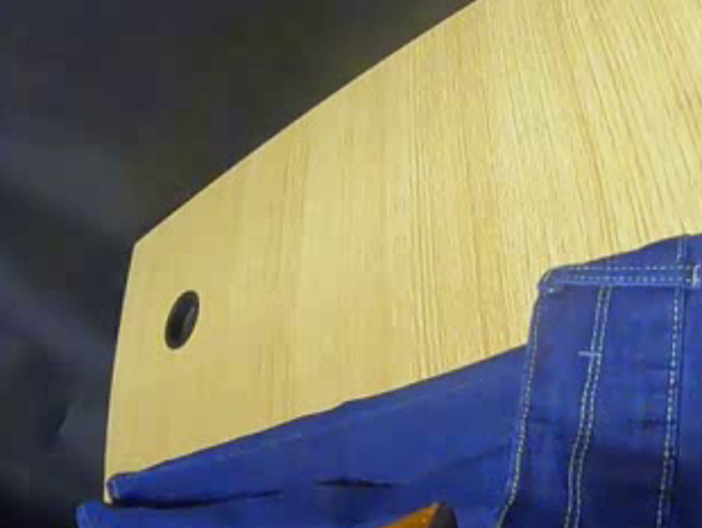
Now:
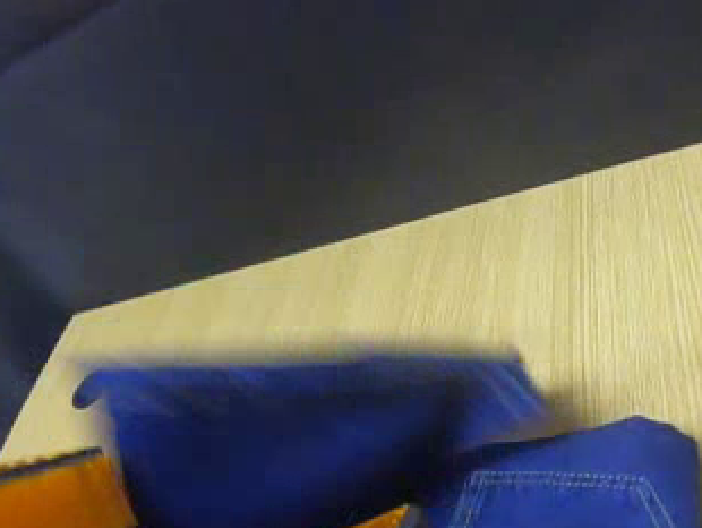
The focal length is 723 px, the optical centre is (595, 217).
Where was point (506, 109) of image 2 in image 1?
out of view
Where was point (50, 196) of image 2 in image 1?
[65, 99]
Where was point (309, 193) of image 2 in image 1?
out of view
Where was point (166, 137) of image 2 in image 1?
out of view
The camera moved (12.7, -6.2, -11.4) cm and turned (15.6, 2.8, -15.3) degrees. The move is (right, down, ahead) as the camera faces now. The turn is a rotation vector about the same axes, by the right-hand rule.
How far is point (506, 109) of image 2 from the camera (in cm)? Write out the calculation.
Same point in image 1: out of view, so can't triangulate
Estimated depth ≈ 50.0 cm
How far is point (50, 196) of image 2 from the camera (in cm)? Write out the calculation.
Same point in image 1: (65, 99)
Lens distortion: too large to triangulate
Estimated depth ≈ 53.1 cm
